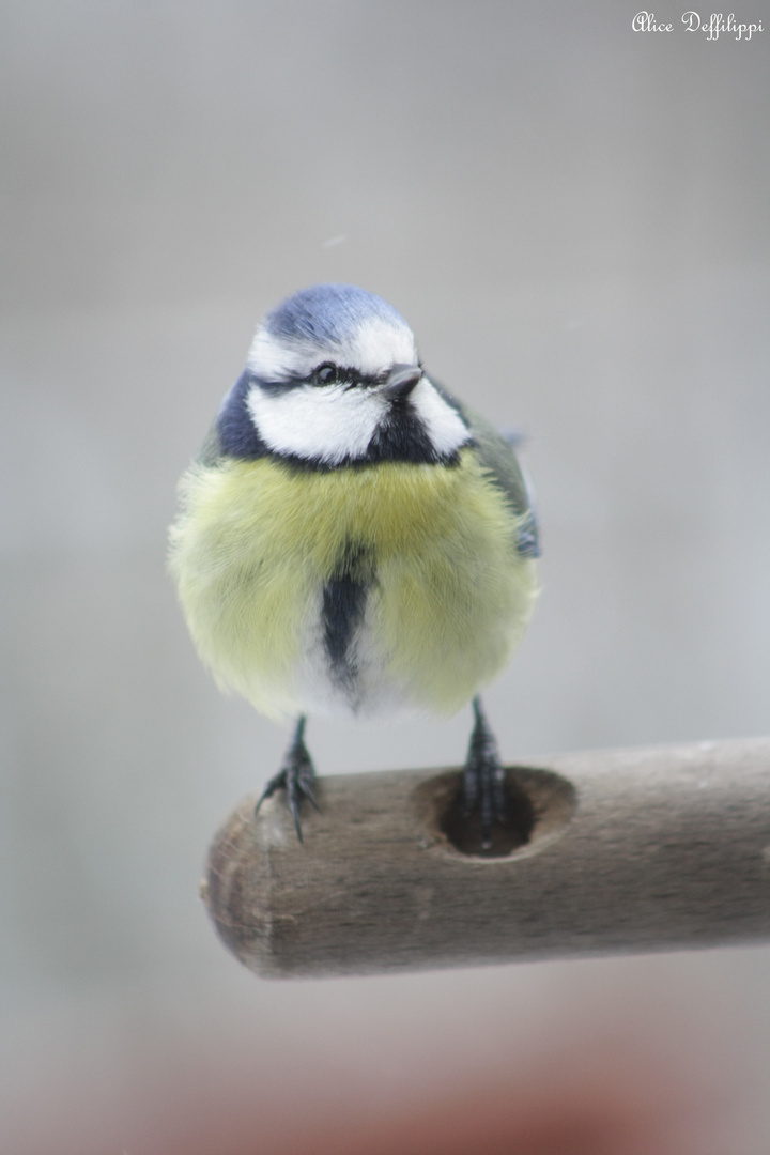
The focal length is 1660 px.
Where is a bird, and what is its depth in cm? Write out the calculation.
Location: (354, 537)
Opposite edges: (308, 288), (483, 842)
Span in pixels = √((483 - 308)² + (842 - 288)²) = 581 px
Actual span ≈ 8.7 cm
Depth = focal length · actual span / span in pixels = 1660 · 8.7 / 581 = 24.9 cm
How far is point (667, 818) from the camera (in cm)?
23.7
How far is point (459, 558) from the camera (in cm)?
24.9
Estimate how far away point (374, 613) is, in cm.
24.6
